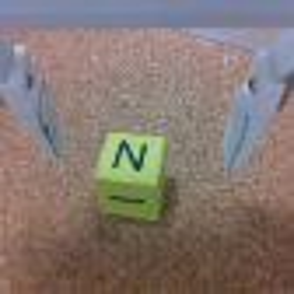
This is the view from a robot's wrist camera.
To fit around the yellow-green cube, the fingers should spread 0.035 metres.
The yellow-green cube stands 0.034 metres high.
